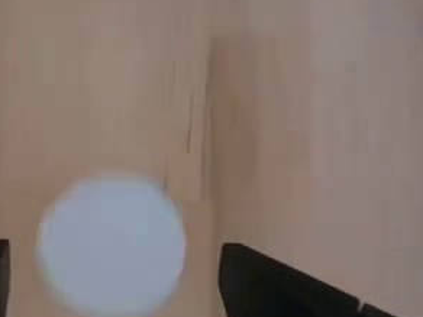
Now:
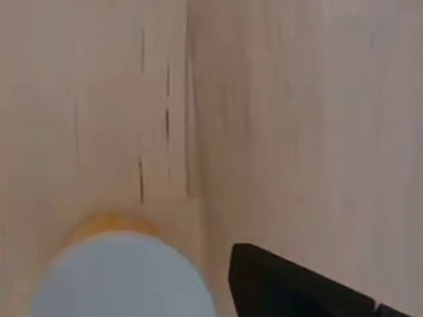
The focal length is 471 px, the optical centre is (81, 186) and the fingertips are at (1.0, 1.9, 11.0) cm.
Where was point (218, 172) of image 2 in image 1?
[227, 181]
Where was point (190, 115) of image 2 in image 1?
[207, 133]
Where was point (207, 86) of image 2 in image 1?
[221, 113]
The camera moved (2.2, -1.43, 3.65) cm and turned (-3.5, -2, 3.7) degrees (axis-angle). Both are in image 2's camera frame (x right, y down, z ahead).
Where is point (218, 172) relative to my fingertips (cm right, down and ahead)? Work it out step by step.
Match in image 1: (227, 181)
Lens distortion: small
With the camera's turn undone = (227, 181) rotated by (3.5, 2, -3.7) degrees = (244, 142)
Disparity in y = 142 - 172 = -30 px
Pixels from centre = 142 - 186 = -44 px
Depth = (focal length * move down - pixels from centre * move ahead) / disparity = (471 * (-1.43) - (-44) * 3.65) / (-30) = (-673.53 - (-160.6)) / (-30) = -512.93 / (-30) = 17.1 cm
Right of the camera = (x - centre x) * depth / focal length = (218 - 81) * 17.1 / 471 = 5.0 cm
Down from the camera = (y - centre y) * depth / focal length = (172 - 186) * 17.1 / 471 = -0.5 cm
Offset = (right, down, depth) - fingertips = (5.0, -0.5, 17.1) - (1.0, 1.9, 11.0) = (4.0, -2.4, 6.1) cm
Would closing now pinch that exact spot? no
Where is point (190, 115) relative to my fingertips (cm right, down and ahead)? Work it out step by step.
Match in image 1: (207, 133)
Lens distortion: small
With the camera's turn undone = (207, 133) rotated by (3.5, 2, -3.7) degrees = (221, 94)
Disparity in x = 221 - 190 = 31 px
Pixels from centre = 221 - 81 = 140 px
Depth = (focal length * move right - pixels from centre * move ahead) / disparity = (471 * 2.2 - 140 * 3.65) / 31 = (1036.2 - 511) / 31 = 525.2 / 31 = 16.9 cm
Right of the camera = (x - centre x) * depth / focal length = (190 - 81) * 16.9 / 471 = 3.9 cm
Down from the camera = (y - centre y) * depth / focal length = (115 - 186) * 16.9 / 471 = -2.5 cm
Offset = (right, down, depth) - fingertips = (3.9, -2.5, 16.9) - (1.0, 1.9, 11.0) = (2.9, -4.4, 5.9) cm
Would closing now pinch that exact spot? no
